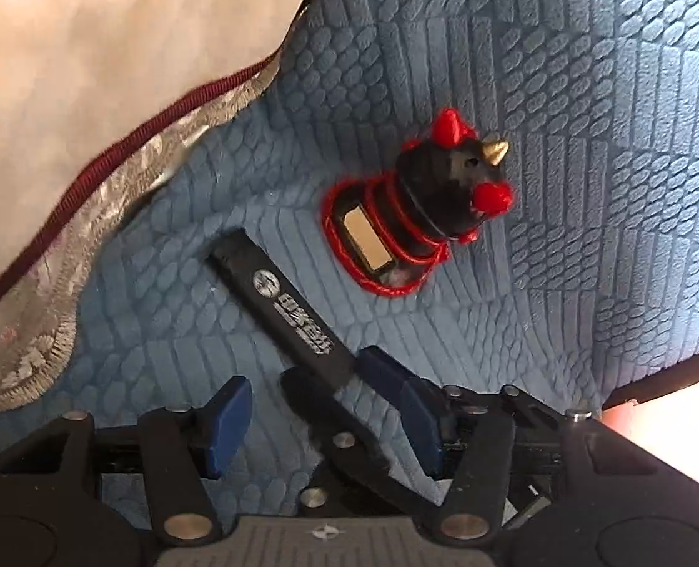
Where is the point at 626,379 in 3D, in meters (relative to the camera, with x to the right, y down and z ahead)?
(0.232, 0.081, 0.335)

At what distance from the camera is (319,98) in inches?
9.09

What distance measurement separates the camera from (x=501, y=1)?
180 millimetres

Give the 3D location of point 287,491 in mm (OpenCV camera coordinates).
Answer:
(-26, 89, 184)

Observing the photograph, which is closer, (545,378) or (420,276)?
(420,276)

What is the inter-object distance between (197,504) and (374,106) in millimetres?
215

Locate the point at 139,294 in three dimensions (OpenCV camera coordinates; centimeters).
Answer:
(-8.6, 0.5, 17.8)

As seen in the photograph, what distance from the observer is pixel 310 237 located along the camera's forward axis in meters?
0.243

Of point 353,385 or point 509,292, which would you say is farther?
point 509,292

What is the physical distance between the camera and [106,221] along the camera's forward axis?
0.497 feet

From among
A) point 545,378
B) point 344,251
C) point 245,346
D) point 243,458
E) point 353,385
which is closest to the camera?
point 243,458

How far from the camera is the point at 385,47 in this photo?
0.206 meters

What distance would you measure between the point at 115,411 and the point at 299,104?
0.575ft

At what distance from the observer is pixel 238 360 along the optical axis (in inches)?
7.74

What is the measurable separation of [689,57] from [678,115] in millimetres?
35

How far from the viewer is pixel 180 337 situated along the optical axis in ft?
0.606

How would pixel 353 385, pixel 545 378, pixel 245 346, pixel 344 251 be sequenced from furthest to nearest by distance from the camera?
pixel 545 378
pixel 344 251
pixel 353 385
pixel 245 346

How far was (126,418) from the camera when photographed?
0.520 ft

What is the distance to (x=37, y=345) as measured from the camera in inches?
5.24

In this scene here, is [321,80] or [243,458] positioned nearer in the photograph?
[243,458]

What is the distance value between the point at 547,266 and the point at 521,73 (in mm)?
137

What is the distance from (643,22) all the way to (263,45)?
177 millimetres

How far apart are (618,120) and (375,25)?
0.136 meters
